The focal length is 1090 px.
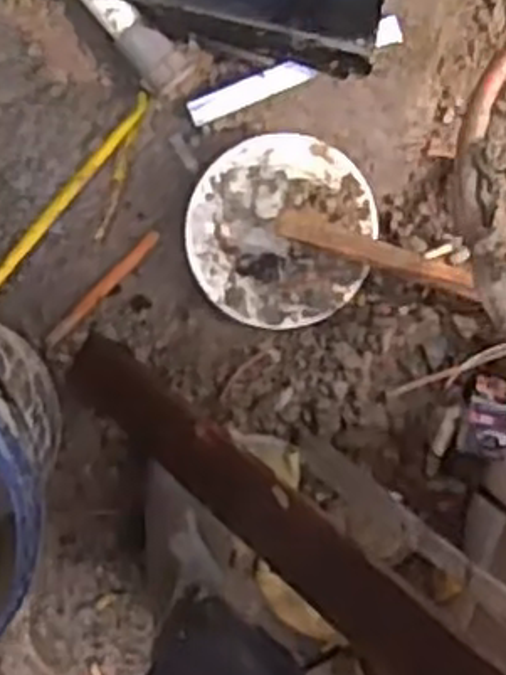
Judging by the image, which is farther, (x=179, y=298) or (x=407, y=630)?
(x=179, y=298)

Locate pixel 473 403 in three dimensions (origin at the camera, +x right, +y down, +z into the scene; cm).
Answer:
(28.1, 8.3, 139.2)

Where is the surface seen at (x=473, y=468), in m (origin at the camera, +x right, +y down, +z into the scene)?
(0.288, 0.170, 1.433)

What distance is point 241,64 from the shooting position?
1.309m

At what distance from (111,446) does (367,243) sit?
40.2cm

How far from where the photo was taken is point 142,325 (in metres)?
1.345

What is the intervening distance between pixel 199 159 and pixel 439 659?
0.724 m

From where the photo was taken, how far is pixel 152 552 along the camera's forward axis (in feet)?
4.365

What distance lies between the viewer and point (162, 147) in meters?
1.325

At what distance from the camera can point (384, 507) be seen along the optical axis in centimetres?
134.4

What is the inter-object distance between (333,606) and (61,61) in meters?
0.740

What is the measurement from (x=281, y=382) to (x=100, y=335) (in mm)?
227

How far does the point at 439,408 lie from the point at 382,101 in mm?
396

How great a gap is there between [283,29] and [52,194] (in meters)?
0.339

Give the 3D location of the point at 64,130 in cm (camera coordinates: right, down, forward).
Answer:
(-22.6, -24.9, 130.8)

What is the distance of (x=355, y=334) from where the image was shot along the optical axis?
1.372 metres

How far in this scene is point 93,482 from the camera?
1347mm

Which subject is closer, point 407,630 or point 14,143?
point 407,630

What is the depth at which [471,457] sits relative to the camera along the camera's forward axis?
1.409 meters

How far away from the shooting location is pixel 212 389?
1.334m
